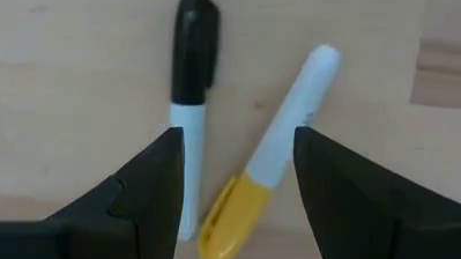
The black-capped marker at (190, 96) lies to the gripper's left.
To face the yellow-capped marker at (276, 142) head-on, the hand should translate 14mm to the right and 10mm down.
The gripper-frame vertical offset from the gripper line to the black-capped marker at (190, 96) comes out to 5mm up.
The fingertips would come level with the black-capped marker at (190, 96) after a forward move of 19mm.
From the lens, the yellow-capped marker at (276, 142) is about 126mm away.
